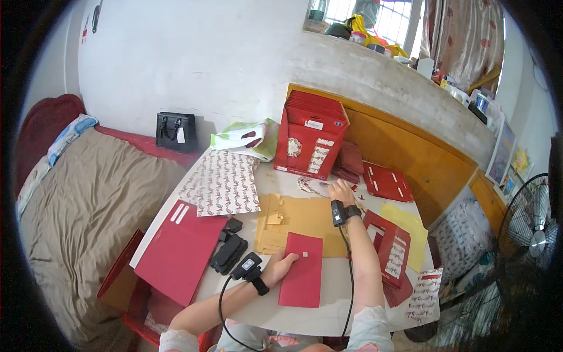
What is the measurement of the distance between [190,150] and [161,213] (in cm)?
53.6

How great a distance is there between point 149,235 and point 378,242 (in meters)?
0.649

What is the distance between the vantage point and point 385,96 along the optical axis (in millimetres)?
619

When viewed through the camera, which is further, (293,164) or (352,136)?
(352,136)

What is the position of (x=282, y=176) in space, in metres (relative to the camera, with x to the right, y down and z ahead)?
(-0.021, -0.005, 0.634)

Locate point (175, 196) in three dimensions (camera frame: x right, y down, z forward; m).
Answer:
(-0.345, 0.057, 0.471)

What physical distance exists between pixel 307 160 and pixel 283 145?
0.101m

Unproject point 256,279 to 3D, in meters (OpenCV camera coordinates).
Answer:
(-0.065, 0.202, 0.315)

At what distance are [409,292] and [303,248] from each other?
0.366 metres

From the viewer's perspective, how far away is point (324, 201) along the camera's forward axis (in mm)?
577

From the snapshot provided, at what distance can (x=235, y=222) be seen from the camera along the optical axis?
0.460 m

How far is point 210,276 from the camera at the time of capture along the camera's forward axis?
34.7 cm

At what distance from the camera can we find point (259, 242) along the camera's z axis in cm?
43.2

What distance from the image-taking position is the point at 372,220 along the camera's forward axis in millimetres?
537

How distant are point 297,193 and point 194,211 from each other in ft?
1.062

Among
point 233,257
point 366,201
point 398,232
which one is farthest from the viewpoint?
point 366,201

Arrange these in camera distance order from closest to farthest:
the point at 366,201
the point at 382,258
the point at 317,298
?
the point at 317,298
the point at 382,258
the point at 366,201

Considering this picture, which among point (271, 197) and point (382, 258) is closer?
point (382, 258)

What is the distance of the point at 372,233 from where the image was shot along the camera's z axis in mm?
498

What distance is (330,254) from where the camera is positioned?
1.422ft

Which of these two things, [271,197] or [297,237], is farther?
[271,197]

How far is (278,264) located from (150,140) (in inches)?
39.49

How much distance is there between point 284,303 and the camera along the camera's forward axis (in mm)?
307
